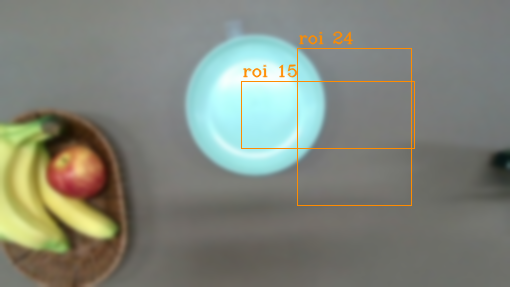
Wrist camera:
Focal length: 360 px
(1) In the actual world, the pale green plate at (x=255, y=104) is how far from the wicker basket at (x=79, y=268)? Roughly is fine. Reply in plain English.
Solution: 38 centimeters
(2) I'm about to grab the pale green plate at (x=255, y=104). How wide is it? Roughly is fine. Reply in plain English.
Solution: Roughly 20 centimeters.
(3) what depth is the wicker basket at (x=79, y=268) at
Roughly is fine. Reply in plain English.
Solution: About 57 centimeters from the camera.
